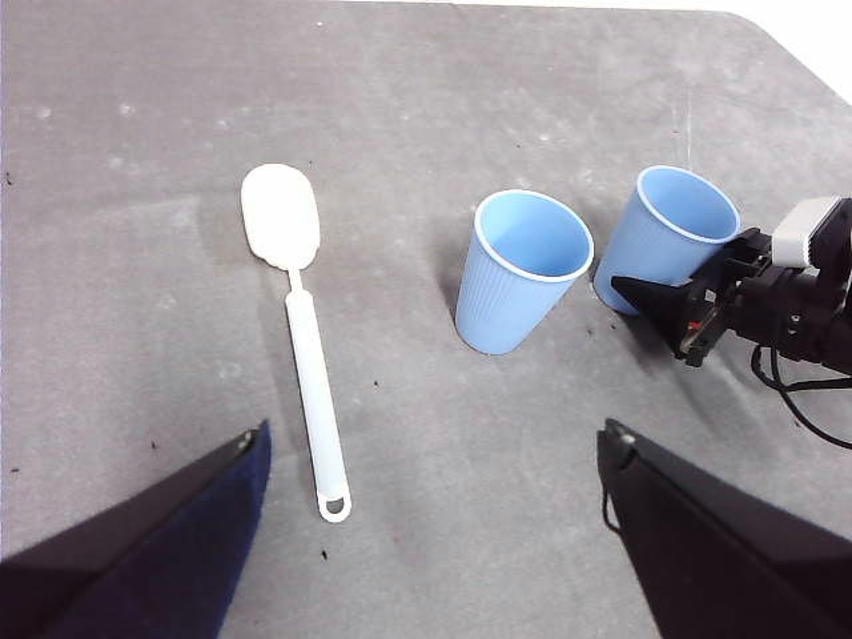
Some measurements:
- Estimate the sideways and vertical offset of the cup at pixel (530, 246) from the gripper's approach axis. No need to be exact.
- Right 7 cm, down 3 cm.
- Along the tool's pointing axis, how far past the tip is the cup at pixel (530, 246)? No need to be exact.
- 32 cm.
